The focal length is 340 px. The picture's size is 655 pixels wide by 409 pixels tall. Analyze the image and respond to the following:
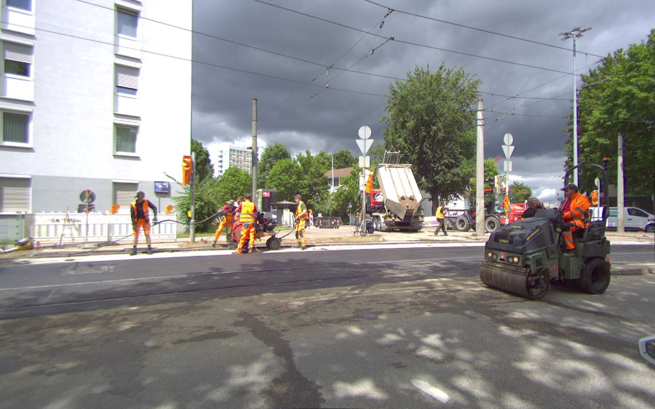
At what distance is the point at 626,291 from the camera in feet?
20.0

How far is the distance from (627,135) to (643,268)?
86.9 feet

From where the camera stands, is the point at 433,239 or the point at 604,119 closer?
the point at 433,239

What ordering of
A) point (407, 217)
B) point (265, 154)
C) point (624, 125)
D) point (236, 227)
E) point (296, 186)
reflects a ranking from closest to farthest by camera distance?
point (236, 227)
point (407, 217)
point (624, 125)
point (296, 186)
point (265, 154)

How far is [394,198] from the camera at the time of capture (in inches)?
779

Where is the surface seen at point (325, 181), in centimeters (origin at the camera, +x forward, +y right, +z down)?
(7045, -88, -508)

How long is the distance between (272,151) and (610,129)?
53.6 meters

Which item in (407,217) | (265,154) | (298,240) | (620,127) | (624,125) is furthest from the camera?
(265,154)

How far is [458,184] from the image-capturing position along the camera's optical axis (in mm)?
41419

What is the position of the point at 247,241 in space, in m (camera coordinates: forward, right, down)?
(10.13, -2.48, 1.00)

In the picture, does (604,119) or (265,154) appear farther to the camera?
(265,154)

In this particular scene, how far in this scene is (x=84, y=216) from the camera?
34.7 feet

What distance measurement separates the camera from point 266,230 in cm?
1097

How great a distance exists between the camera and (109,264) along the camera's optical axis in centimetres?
757

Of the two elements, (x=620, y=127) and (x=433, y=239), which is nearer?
(x=433, y=239)

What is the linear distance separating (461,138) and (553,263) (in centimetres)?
3834

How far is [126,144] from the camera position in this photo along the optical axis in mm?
16714

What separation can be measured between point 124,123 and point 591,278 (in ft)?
61.7

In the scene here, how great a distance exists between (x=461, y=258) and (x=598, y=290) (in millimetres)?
3426

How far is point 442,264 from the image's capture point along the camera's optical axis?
8584mm

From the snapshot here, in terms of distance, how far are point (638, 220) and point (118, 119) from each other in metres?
34.3

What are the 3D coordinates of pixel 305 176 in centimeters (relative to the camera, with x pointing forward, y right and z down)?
(5895, -436, -515)

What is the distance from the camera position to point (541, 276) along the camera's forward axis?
5.81m
